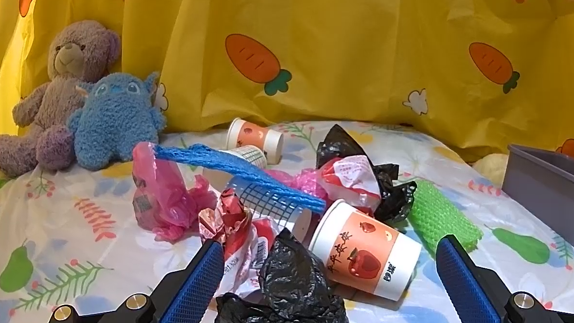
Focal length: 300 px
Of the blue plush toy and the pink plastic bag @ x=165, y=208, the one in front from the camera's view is the pink plastic bag.
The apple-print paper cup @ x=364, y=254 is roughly 57 millimetres across.
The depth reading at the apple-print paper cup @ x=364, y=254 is 215 millimetres.
